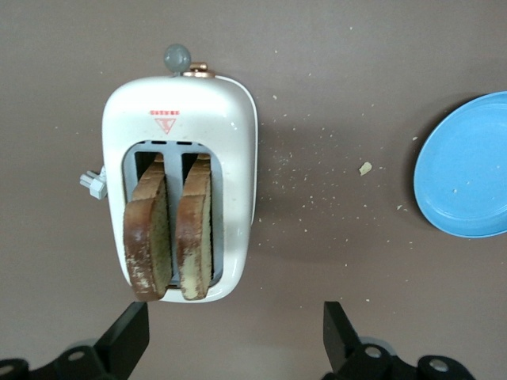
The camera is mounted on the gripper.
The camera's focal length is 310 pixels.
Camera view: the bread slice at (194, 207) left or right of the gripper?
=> Left.
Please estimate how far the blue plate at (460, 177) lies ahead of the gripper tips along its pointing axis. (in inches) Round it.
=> 10 inches.
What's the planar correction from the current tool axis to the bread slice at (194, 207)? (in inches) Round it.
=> Left: 1 inch, up: 2 inches.
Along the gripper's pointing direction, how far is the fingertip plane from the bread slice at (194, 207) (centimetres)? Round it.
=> 7 centimetres.
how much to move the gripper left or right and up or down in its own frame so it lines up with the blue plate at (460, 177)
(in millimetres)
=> Go 293 millimetres right and 61 millimetres up.
